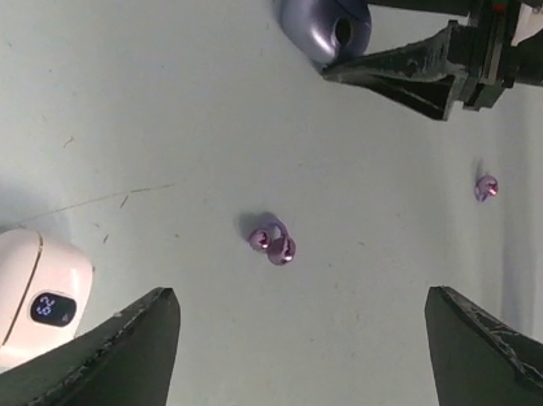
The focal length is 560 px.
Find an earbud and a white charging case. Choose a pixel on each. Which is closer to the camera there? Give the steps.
Earbud: pixel (270, 240), depth ≈ 32.7 cm
White charging case: pixel (26, 291), depth ≈ 21.0 cm
Depths: 21.0 < 32.7
Closer to the camera: white charging case
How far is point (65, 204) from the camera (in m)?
0.241
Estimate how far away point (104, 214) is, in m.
0.255
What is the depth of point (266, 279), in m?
0.340
